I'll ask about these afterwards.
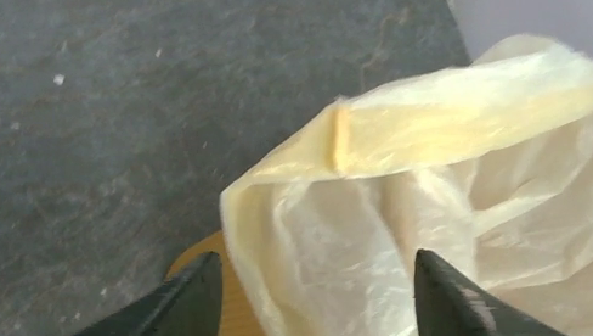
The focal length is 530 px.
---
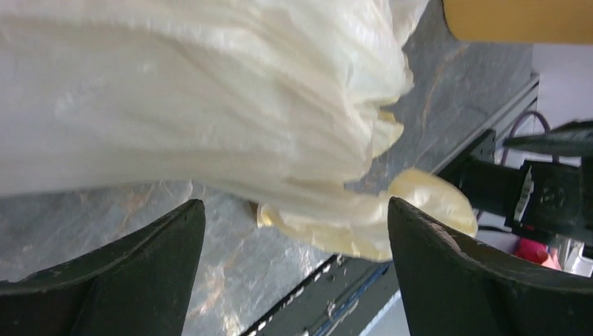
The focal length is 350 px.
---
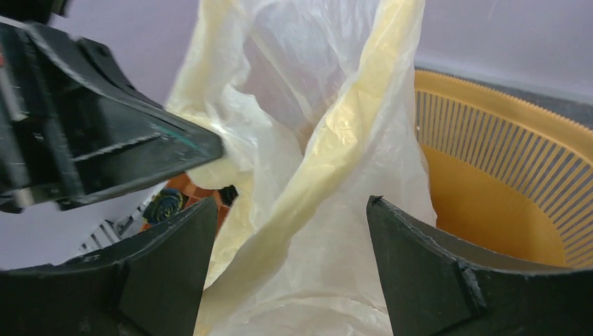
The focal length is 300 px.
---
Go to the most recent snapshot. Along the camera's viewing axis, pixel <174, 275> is 9.6 cm out.
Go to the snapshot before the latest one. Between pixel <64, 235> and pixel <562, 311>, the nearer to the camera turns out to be pixel <562, 311>.
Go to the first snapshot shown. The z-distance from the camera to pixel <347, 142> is 20.3 cm.
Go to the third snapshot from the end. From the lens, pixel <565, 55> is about 25.9 cm away.
